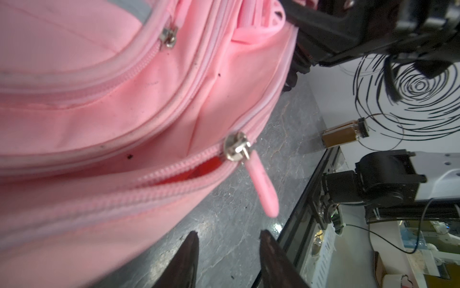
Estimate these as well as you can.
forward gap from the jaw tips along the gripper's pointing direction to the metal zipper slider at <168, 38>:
47mm
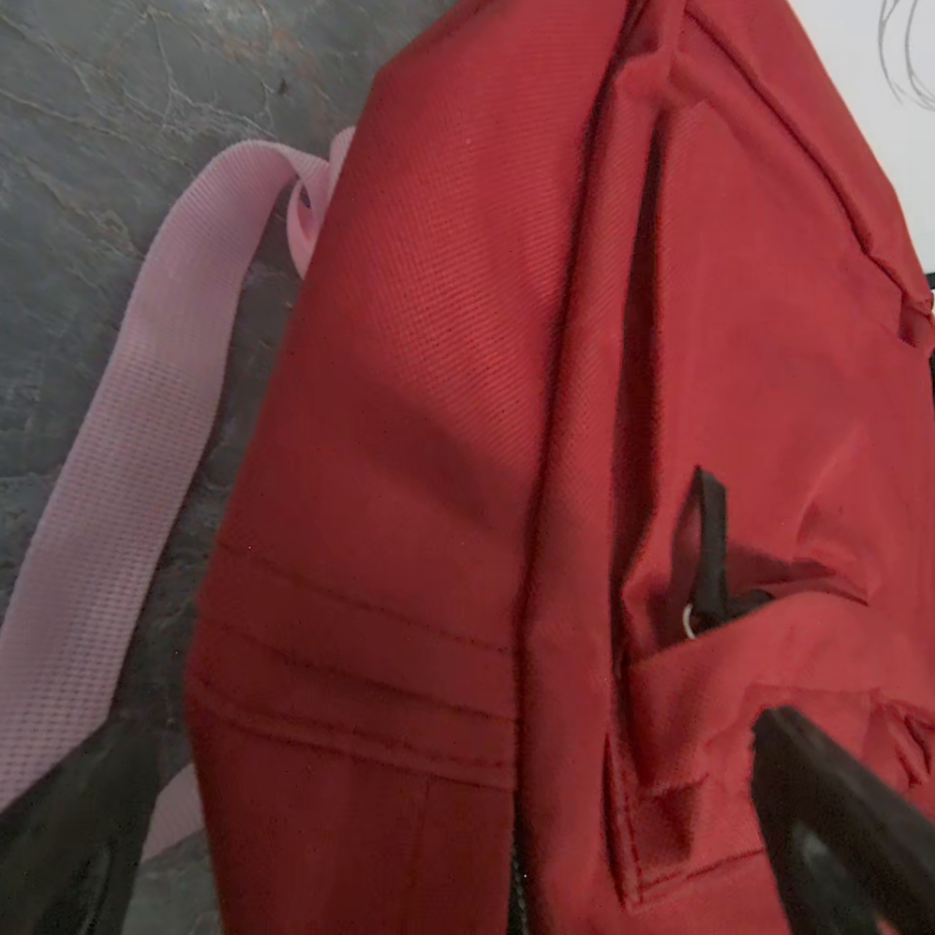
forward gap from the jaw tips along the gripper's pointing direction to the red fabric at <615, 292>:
70mm
